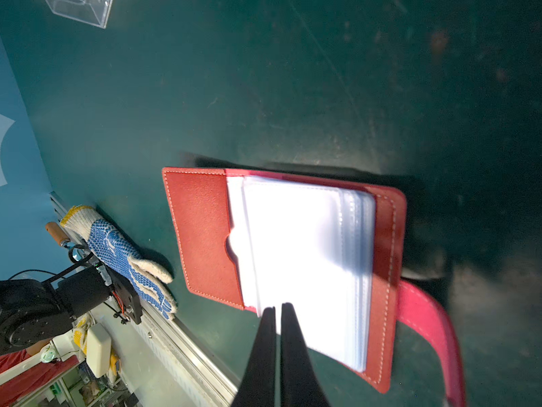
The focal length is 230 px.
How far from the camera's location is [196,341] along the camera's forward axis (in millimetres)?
275

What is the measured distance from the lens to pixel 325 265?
115 millimetres

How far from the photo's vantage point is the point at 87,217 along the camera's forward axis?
326 millimetres

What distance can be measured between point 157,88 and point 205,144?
5.8 centimetres

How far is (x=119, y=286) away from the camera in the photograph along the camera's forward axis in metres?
0.37

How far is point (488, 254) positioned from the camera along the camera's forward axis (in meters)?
0.08

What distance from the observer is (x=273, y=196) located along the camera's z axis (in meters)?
0.12

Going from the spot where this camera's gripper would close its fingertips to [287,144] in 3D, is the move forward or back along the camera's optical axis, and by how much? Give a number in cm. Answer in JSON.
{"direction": "forward", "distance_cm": 1.9}

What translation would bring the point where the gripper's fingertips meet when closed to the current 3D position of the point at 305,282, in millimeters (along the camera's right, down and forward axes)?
(15, -8, 31)

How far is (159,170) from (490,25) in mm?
209

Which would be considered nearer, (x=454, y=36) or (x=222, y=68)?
(x=454, y=36)

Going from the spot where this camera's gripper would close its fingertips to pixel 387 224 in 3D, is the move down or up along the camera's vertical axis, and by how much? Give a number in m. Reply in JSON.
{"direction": "up", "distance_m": 0.040}

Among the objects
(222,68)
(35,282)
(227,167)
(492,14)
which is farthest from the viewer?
(35,282)

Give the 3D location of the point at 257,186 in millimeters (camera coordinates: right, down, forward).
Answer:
(-7, -9, 125)

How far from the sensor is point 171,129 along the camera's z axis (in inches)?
6.59

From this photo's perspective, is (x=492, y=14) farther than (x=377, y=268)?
No

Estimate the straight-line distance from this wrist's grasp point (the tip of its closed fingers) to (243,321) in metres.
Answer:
0.11

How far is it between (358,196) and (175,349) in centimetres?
35.0

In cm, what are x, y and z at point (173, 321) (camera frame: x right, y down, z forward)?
(-12.7, 14.3, 30.1)

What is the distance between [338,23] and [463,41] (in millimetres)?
41

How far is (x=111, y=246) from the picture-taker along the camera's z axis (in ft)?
1.01

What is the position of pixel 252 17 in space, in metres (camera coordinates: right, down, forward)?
(-0.009, -0.082, 0.104)

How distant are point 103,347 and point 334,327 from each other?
0.76 meters

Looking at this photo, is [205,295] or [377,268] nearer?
[377,268]

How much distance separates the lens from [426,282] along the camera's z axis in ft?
0.32

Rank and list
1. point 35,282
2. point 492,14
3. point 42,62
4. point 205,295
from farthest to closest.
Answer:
point 35,282
point 42,62
point 205,295
point 492,14

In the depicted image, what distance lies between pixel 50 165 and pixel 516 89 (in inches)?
25.28
